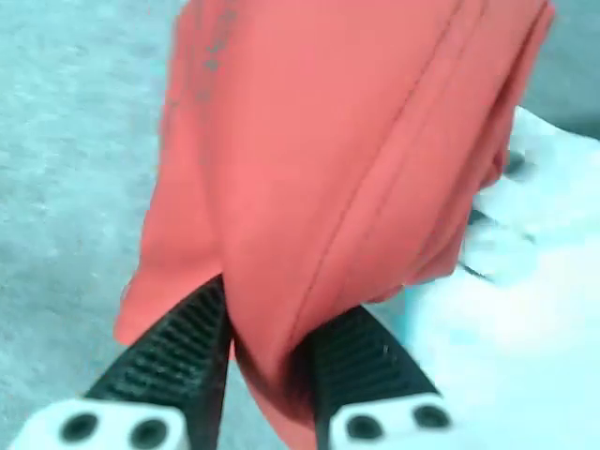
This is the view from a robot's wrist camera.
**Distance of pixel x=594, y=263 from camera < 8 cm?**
no

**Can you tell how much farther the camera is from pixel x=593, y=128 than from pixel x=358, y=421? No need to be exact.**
roughly 13 cm

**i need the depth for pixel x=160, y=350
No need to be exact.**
roughly 9 cm

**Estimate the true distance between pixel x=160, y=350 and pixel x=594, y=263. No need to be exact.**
roughly 17 cm

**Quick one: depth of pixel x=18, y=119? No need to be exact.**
roughly 23 cm

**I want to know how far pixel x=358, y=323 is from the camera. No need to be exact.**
roughly 11 cm

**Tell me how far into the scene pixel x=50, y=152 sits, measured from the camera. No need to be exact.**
roughly 24 cm

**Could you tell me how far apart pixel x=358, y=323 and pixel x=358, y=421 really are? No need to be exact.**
roughly 3 cm

